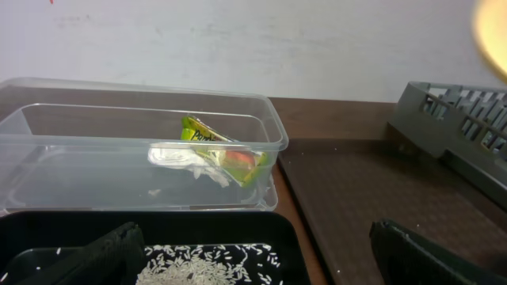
remaining fingertip advance to the black tray at pixel (x=37, y=233) (centimeters)	10
the black tray at pixel (x=37, y=233) in-plane gripper correction (centimeters)	left 20 and down 11
